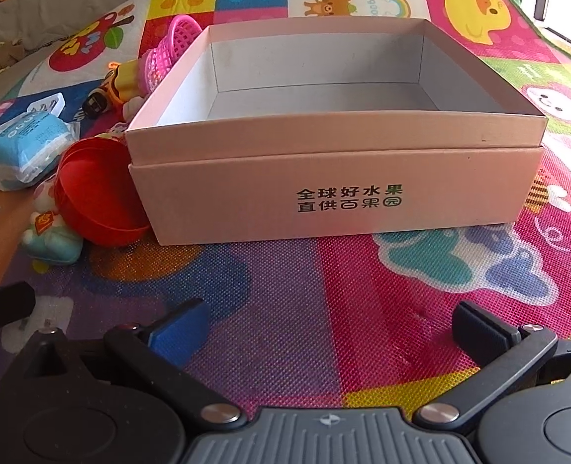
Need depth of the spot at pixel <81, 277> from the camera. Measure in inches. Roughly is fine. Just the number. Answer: 7
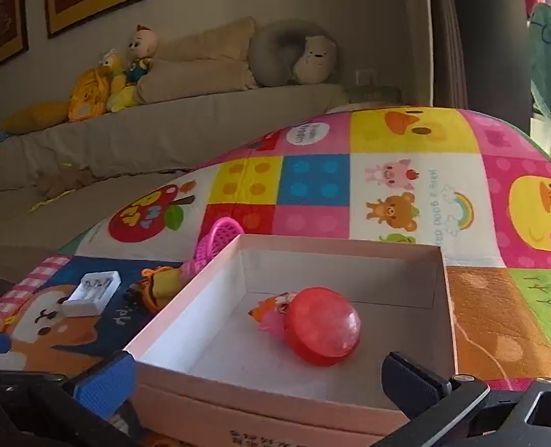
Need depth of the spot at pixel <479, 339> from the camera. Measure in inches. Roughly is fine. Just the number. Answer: 11
